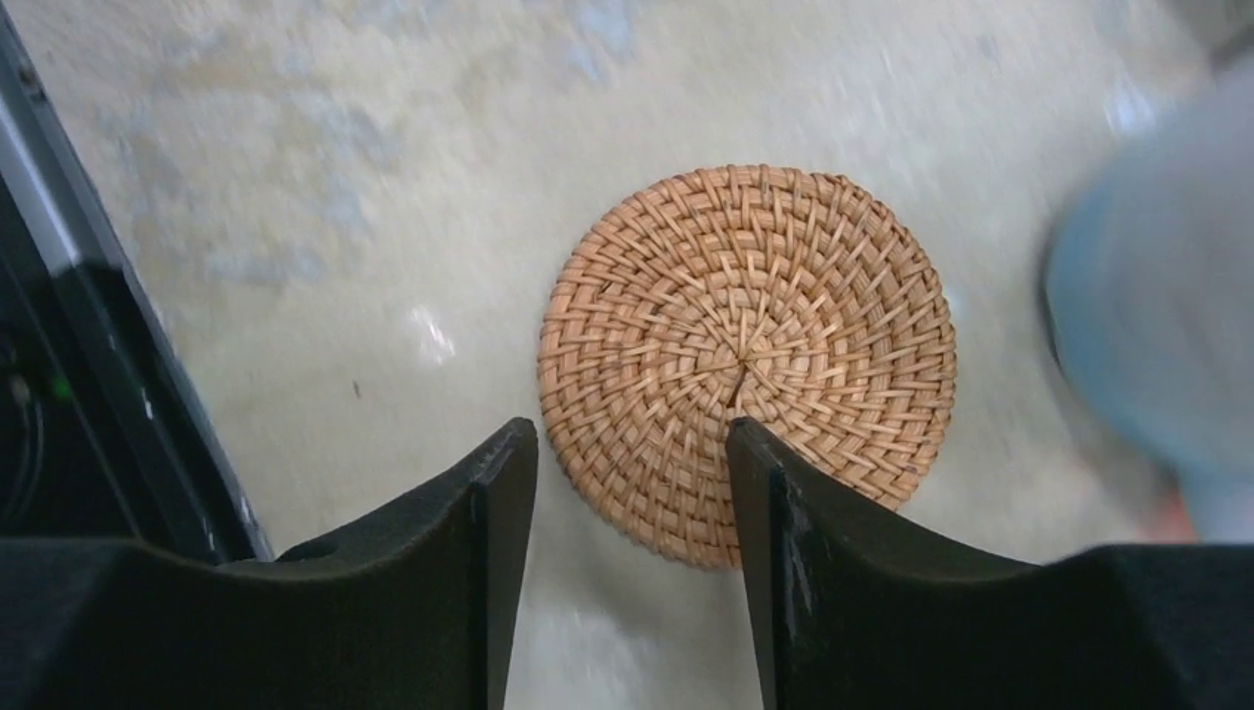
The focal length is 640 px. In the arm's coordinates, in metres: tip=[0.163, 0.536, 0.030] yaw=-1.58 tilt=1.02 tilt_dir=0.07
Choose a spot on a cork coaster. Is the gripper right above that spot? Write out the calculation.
Cork coaster: pixel (746, 303)
Spot straight below the gripper: (636, 431)
Offset right in the picture: about 0.027 m
Offset up in the picture: about 0.031 m
Picture right, in the arm's axes = (cos(yaw), sin(yaw)) = (cos(-1.58), sin(-1.58)) = (-0.009, -1.000)
Picture up, in the arm's axes = (-sin(yaw), cos(yaw)) = (1.000, -0.009)
Move = offset right * picture right + offset up * picture up = 0.027 * (-0.009, -1.000) + 0.031 * (1.000, -0.009) = (0.031, -0.027) m
Target = tip + move = (0.163, 0.536) + (0.031, -0.027) = (0.194, 0.509) m
Distance to move = sqrt(0.031^2 + (-0.027)^2) = 0.041 m
Lined up (within 0.02 m)? 0.041 >= 0.02, so no
